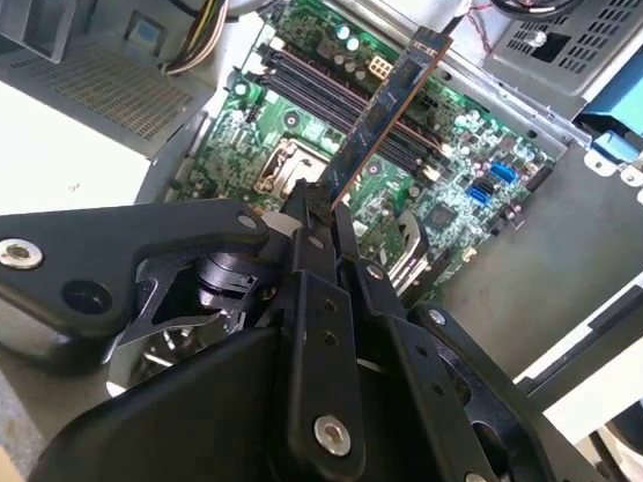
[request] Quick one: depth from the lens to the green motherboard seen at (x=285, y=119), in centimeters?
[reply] ~34.5 cm
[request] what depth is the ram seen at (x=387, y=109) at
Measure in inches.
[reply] ~5.8 in
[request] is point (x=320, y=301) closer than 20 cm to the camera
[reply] yep
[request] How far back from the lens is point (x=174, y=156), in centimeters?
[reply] ~29.2 cm
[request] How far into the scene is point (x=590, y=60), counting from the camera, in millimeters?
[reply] ~217 mm
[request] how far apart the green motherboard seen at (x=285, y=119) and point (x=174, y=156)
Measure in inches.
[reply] ~3.7 in
